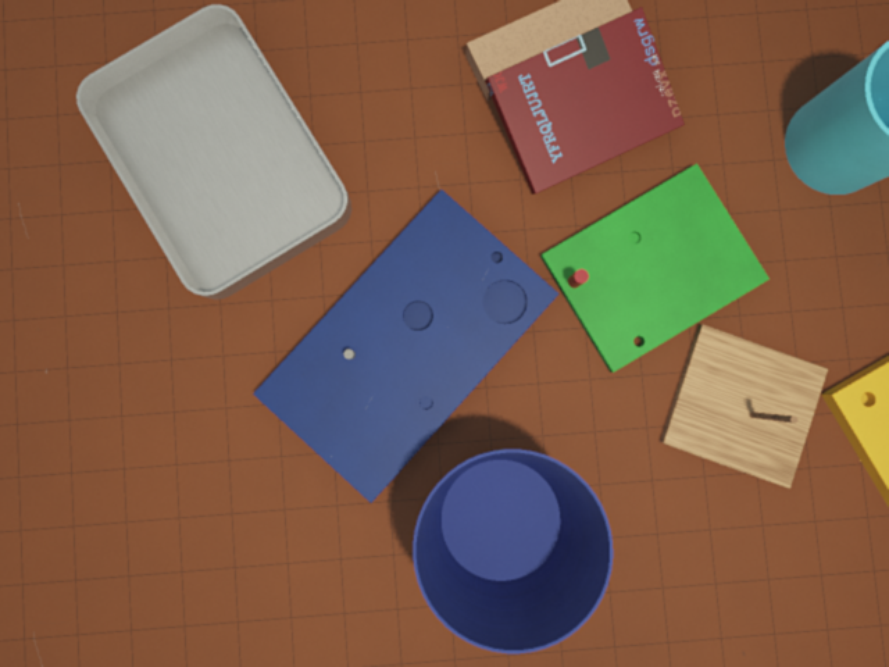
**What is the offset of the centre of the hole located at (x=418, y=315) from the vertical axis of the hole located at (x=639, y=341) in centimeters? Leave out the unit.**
16.4

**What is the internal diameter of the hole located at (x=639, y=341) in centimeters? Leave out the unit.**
0.8

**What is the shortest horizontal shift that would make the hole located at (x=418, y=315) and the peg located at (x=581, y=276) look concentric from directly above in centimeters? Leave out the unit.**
11.9

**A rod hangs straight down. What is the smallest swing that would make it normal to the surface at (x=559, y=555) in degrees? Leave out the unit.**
77

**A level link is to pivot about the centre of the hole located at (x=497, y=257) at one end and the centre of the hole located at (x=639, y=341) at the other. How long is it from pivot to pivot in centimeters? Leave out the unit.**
12.2

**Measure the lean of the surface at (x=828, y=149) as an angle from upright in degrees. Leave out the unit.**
0

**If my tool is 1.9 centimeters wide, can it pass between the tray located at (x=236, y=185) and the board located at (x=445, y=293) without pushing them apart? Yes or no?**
Yes.

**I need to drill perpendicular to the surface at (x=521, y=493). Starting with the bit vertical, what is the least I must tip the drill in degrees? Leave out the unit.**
0

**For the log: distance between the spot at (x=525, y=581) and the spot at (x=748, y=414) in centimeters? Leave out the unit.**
20.3

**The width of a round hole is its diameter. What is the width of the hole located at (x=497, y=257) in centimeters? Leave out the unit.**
0.9

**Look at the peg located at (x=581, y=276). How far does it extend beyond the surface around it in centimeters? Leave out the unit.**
2.7

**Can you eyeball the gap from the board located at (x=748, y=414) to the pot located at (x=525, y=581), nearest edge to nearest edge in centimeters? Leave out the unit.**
8.5

